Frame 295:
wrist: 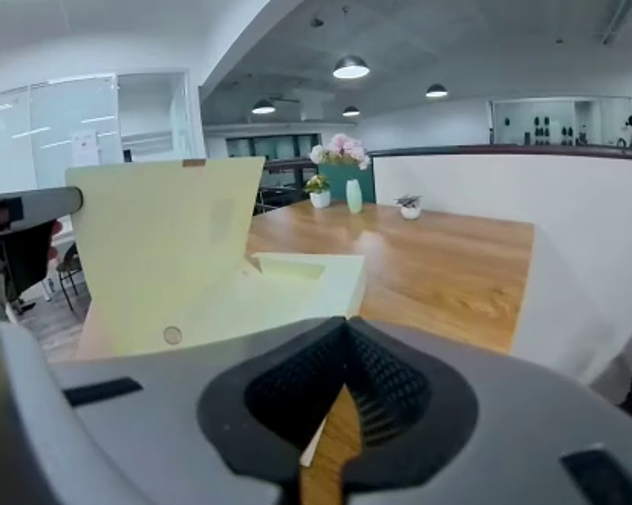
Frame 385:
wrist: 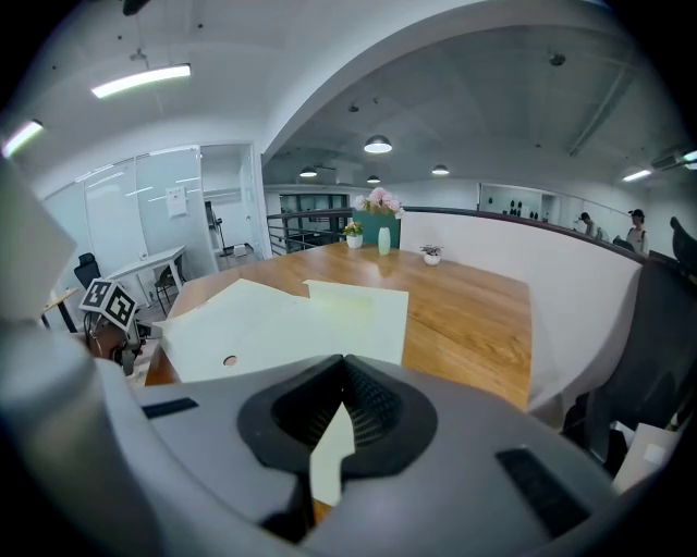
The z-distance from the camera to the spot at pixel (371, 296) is 11.7 inches.
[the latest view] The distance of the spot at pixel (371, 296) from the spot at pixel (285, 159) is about 232.0 inches.
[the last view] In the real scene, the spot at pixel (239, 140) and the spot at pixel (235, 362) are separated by 135.7 inches, point to point.
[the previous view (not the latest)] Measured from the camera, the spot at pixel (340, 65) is 95.2 inches away.
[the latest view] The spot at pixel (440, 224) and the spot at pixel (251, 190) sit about 130.7 inches from each other.
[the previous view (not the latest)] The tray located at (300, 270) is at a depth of 15.7 inches.
